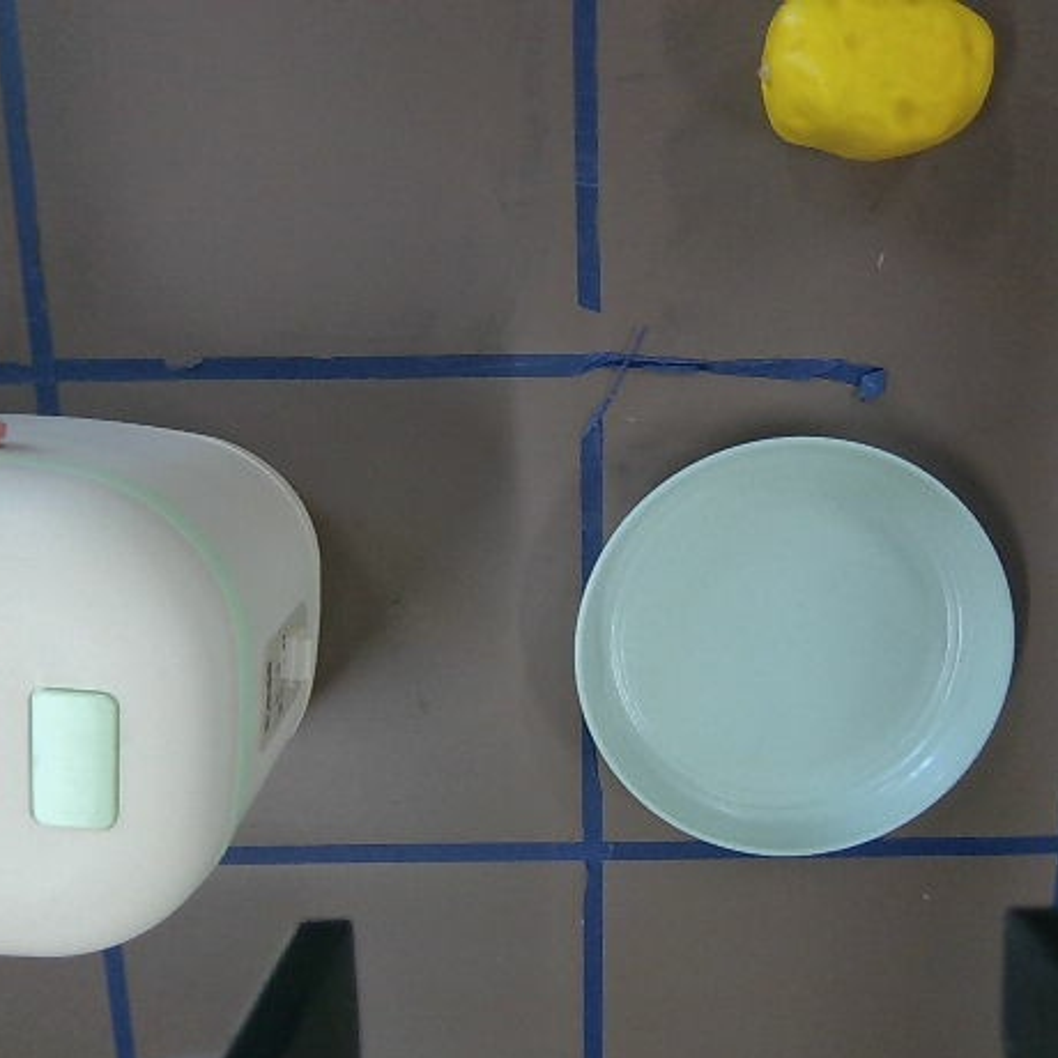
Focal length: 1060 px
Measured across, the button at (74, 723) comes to 25 millimetres.
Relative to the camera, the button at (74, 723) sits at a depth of 318 millimetres.
